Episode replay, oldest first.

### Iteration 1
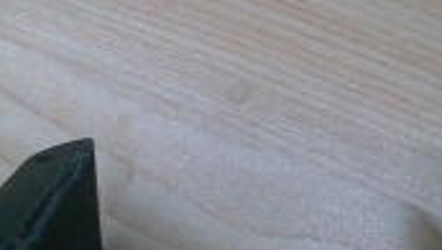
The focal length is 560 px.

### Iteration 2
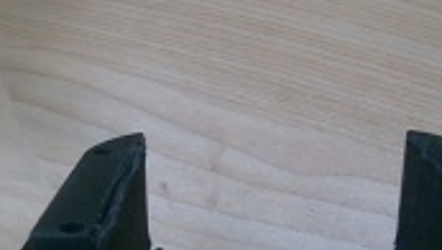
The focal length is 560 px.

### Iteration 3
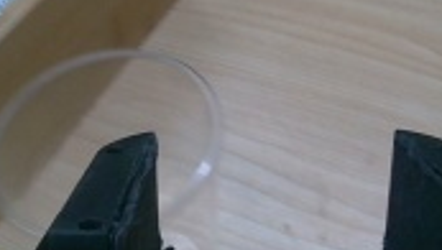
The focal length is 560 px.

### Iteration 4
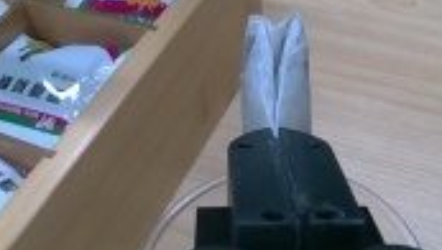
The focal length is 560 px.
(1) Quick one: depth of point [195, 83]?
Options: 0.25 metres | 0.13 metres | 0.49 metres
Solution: 0.25 metres
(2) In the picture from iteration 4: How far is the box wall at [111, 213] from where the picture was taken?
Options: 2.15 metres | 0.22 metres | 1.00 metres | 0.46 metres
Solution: 0.22 metres
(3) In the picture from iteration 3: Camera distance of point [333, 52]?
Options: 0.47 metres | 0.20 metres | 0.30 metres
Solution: 0.30 metres
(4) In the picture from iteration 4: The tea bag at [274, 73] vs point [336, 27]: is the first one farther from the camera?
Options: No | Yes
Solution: No
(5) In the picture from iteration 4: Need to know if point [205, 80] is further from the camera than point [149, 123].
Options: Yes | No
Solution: Yes
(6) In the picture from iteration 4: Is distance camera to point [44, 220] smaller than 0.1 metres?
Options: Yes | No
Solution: No
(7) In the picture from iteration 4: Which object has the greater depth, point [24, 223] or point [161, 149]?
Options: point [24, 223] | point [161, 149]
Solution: point [161, 149]
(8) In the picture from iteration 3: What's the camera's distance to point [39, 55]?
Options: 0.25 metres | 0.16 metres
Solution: 0.25 metres
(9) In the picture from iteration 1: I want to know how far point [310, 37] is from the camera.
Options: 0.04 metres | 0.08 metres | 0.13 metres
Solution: 0.13 metres
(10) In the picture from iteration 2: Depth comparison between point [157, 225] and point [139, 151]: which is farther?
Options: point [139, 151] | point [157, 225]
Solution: point [157, 225]
